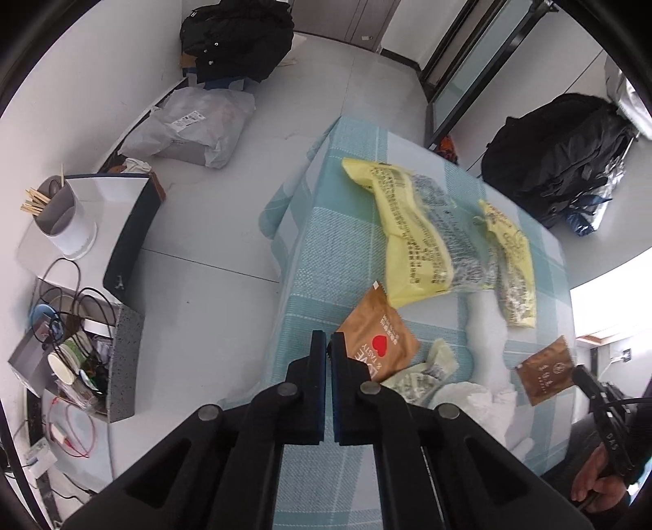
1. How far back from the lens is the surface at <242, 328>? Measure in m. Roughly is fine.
It's 0.54 metres away.
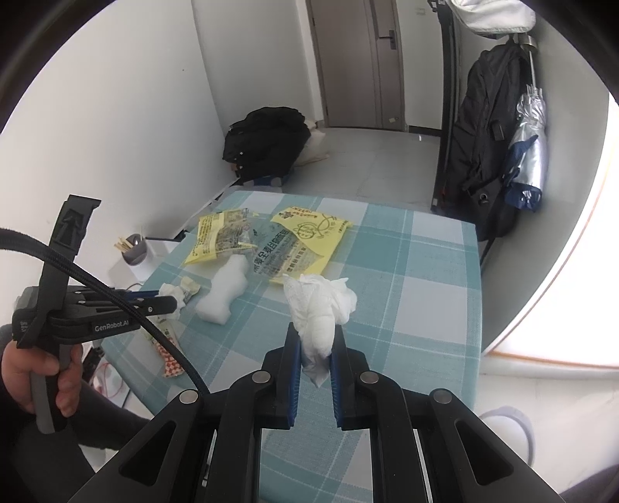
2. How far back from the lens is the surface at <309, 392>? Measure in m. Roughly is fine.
It's 0.18 metres away.
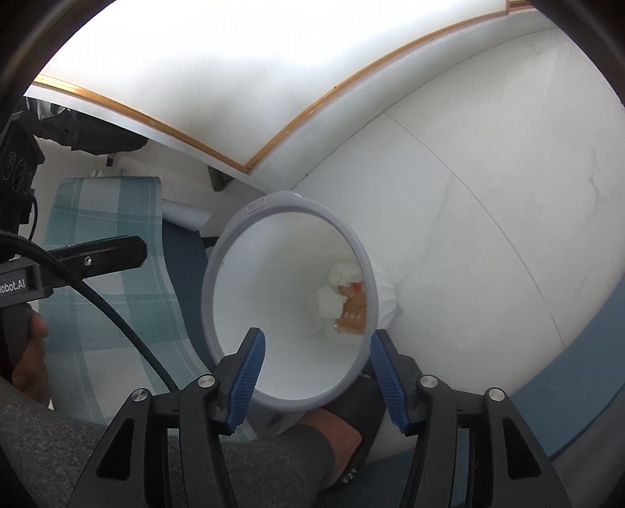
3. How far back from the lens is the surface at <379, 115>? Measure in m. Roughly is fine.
It's 0.39 metres away.
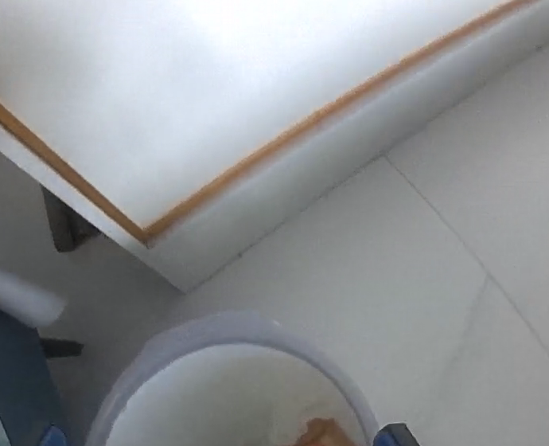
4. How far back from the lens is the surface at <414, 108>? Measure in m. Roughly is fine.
It's 0.53 metres away.
